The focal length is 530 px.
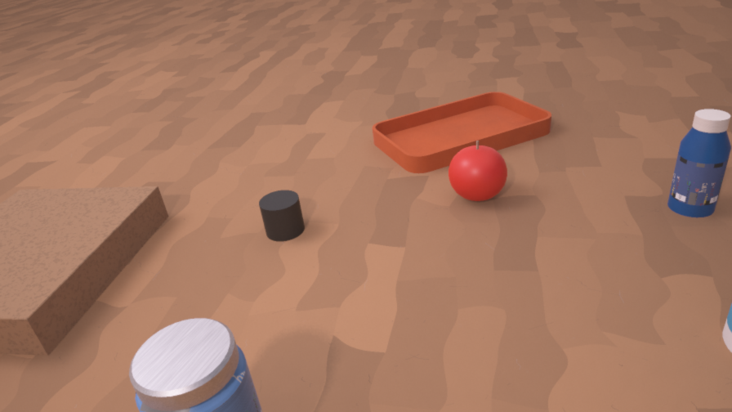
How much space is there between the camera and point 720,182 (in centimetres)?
54.2

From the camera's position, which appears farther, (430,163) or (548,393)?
(430,163)

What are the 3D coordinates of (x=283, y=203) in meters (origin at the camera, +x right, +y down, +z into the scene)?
(-0.093, -0.003, 0.597)

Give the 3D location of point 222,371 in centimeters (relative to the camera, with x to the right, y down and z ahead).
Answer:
(-7.7, 8.9, 28.3)

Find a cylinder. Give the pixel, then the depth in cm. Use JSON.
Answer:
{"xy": [282, 215], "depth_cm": 58.9}

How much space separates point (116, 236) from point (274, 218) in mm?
175

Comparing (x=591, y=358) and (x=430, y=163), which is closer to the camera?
(x=591, y=358)

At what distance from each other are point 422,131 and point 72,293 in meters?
0.53

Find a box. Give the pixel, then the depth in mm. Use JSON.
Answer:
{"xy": [65, 257], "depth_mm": 543}

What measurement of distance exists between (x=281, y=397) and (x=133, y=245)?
0.30 m

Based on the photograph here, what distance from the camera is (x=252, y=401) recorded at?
0.31 metres

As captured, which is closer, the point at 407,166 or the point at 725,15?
the point at 407,166

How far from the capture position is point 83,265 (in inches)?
20.95

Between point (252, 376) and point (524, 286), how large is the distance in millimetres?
258

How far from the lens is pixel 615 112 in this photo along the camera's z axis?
2.669ft

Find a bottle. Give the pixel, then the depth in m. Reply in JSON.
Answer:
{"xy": [701, 165], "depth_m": 0.530}

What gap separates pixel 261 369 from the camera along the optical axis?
0.44 m

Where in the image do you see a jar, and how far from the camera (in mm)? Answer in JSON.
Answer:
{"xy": [193, 370], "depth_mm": 281}

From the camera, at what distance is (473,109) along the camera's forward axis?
875 millimetres

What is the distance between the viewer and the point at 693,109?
0.79 meters

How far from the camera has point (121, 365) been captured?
46.5 centimetres
